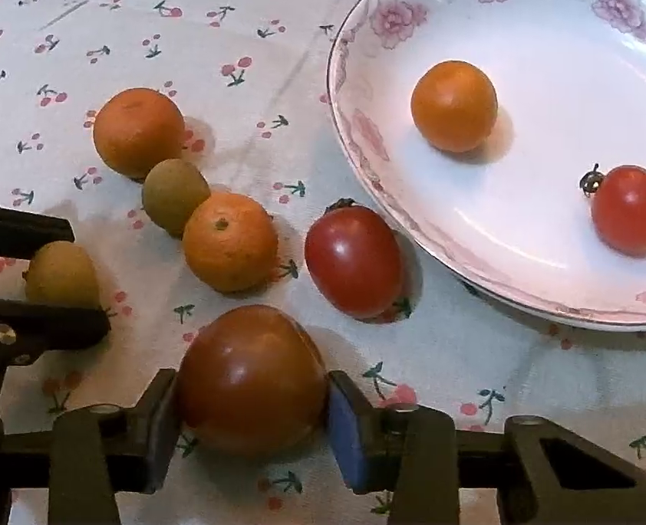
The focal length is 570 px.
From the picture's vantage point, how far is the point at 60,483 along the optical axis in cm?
6.9

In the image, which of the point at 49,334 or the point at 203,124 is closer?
the point at 49,334

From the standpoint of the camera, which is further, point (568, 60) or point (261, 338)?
point (568, 60)

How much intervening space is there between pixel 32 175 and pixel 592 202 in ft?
0.715

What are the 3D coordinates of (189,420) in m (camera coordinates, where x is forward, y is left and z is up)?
(0.135, 0.033, -0.039)

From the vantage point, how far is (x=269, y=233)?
0.178m

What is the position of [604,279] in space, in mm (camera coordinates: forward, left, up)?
(173, -94, -6)

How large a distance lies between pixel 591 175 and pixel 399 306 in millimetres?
81

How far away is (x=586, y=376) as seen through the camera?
16.7 cm

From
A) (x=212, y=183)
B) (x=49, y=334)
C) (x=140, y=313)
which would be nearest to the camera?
(x=49, y=334)

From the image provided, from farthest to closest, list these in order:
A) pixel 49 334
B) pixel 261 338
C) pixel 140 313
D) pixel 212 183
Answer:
pixel 212 183 → pixel 140 313 → pixel 49 334 → pixel 261 338

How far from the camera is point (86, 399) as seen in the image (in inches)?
6.71

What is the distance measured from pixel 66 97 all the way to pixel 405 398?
0.197m

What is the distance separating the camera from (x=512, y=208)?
0.627 ft

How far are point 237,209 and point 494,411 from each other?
10.2 cm

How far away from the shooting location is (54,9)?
270 mm

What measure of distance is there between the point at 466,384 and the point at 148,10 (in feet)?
0.765

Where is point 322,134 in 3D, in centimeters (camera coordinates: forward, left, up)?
(21.7, 0.0, 5.0)

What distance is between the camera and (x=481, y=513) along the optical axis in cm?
14.8

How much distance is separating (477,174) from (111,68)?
0.172 meters

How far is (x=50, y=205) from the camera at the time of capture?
0.208m

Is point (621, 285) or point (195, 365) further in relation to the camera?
point (621, 285)

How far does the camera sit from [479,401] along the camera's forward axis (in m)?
0.166
